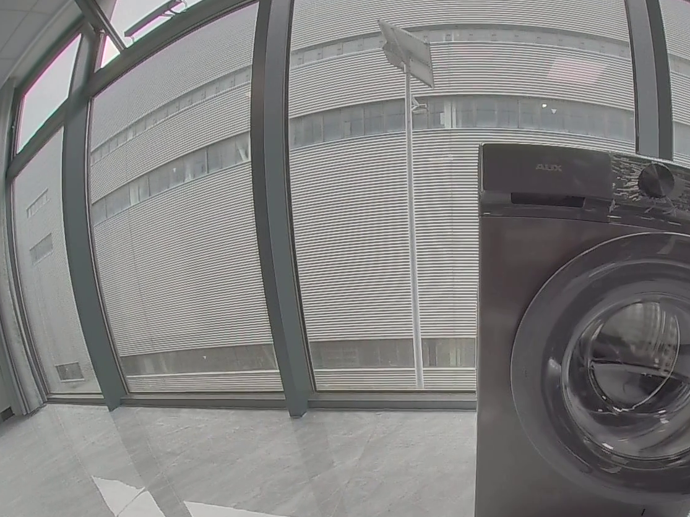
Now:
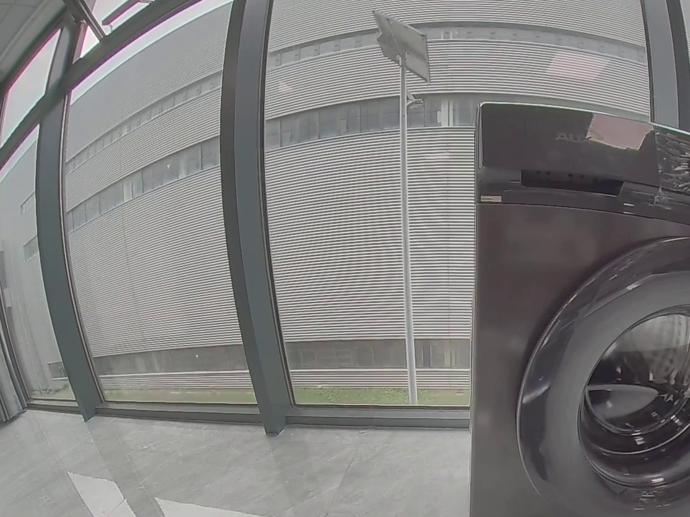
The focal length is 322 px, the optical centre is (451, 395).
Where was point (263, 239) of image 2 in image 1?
[288, 240]
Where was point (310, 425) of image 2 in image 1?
[331, 408]
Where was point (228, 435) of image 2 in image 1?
[253, 418]
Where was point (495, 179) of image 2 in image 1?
[490, 200]
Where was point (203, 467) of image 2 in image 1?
[233, 446]
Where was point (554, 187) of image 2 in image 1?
[534, 203]
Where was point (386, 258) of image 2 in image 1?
[399, 257]
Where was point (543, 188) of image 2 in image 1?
[527, 204]
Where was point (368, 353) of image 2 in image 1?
[383, 342]
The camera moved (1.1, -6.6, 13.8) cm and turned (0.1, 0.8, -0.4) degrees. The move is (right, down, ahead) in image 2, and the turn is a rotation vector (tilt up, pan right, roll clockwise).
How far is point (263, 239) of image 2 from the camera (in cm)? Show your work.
Match in image 1: (288, 240)
Lens distortion: too large to triangulate
Depth by eye ≈ 100.1 cm
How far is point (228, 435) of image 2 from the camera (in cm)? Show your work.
Match in image 1: (253, 418)
Lens distortion: too large to triangulate
Depth by eye ≈ 118.5 cm
